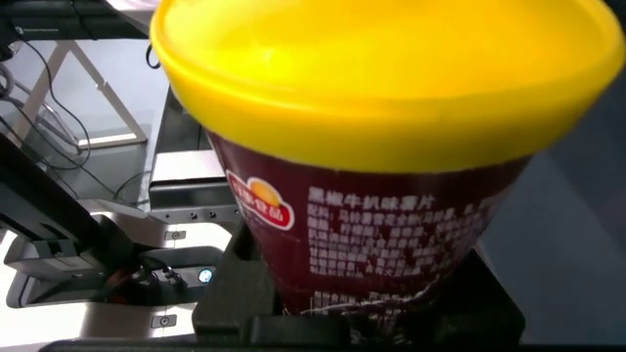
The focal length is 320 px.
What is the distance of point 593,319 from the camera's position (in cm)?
23.1

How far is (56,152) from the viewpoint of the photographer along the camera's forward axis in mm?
1627

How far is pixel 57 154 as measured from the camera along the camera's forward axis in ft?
5.348

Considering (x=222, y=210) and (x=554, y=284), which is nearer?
(x=554, y=284)

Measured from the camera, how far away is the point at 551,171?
30.2cm

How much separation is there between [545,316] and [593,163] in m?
0.167

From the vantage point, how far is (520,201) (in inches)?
11.21

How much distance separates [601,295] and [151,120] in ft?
6.037

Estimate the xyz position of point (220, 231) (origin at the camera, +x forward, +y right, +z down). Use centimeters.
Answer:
(40.8, -11.8, 7.1)

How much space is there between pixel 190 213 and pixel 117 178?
131.2 centimetres

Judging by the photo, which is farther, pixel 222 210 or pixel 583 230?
pixel 222 210

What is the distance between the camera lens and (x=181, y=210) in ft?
1.454

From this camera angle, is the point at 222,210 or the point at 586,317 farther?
the point at 222,210

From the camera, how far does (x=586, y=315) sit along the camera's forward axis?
9.15 inches

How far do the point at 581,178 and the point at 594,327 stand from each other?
135 mm

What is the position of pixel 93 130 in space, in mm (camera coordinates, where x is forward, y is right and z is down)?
(1671, -1149, -232)

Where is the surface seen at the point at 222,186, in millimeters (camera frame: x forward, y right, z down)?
(438, -124, 15)

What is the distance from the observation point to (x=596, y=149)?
0.316 m

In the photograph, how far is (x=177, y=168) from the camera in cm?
44.3

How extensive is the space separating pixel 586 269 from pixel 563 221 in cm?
4.1

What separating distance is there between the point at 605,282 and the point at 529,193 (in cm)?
8.3
